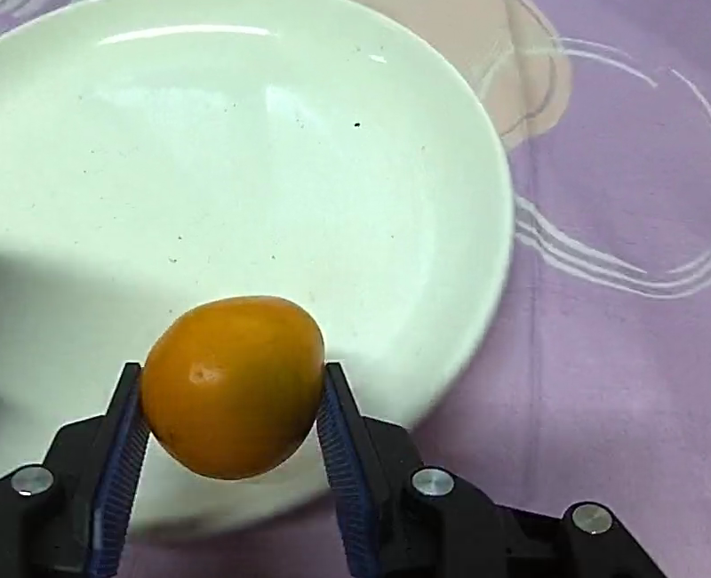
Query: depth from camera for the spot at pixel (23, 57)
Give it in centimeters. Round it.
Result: 21 cm
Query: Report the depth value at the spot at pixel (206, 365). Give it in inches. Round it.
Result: 4 in
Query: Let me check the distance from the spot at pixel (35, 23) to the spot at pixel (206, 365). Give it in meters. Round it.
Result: 0.23 m
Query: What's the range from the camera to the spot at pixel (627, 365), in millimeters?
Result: 171 mm
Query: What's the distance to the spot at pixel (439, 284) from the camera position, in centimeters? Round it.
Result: 17 cm
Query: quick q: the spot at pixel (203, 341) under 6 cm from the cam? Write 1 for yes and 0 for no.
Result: 0
